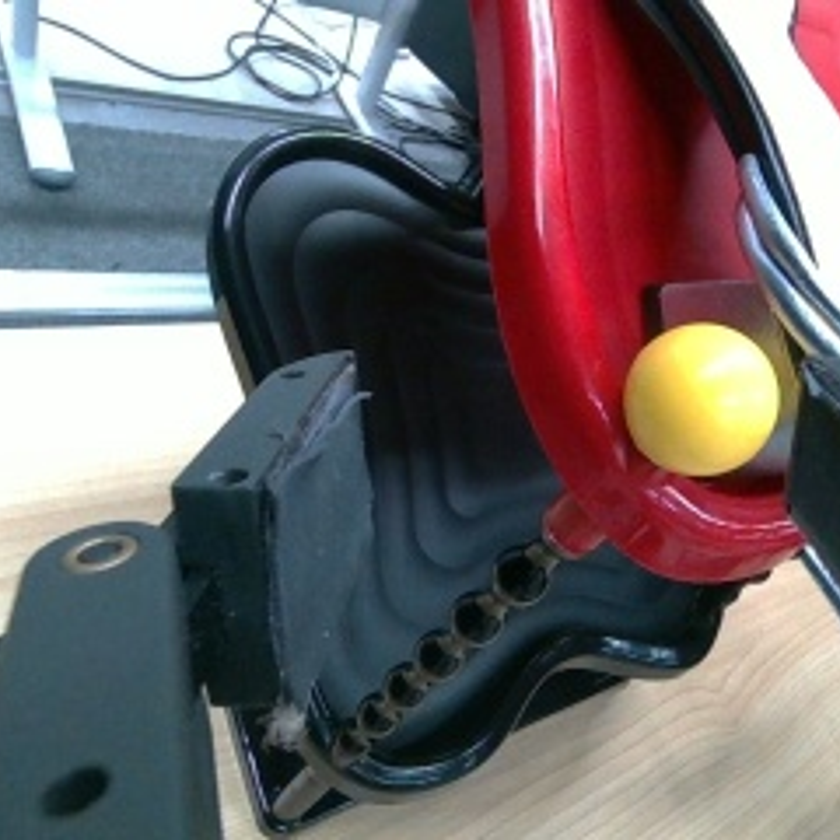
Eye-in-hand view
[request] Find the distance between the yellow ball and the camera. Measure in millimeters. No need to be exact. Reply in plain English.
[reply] Approximately 148 mm.
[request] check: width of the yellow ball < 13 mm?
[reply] no
